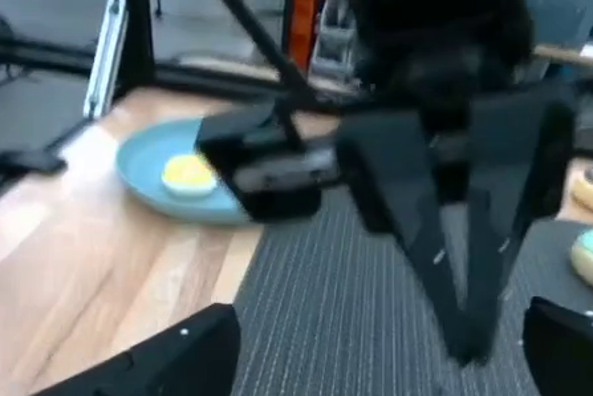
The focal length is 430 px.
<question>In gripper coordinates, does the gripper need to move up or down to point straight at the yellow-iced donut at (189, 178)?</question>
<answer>Down.</answer>
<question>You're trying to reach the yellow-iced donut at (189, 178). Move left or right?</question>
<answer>Left.</answer>
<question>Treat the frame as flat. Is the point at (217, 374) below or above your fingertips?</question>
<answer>Below.</answer>
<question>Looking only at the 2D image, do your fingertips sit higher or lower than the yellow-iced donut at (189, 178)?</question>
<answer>Lower.</answer>
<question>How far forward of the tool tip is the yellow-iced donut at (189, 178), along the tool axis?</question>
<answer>10.5 inches.</answer>
